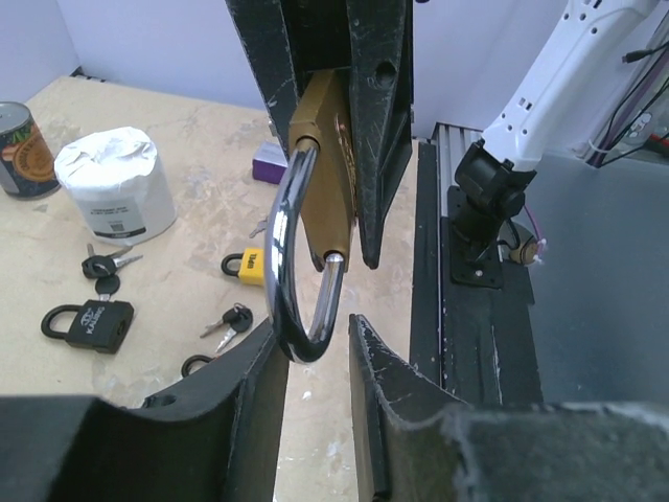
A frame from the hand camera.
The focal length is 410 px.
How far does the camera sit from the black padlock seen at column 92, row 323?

43.0 cm

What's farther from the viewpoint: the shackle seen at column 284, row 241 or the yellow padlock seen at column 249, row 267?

the yellow padlock

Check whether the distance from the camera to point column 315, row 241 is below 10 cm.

no

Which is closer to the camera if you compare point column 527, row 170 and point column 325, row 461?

point column 325, row 461

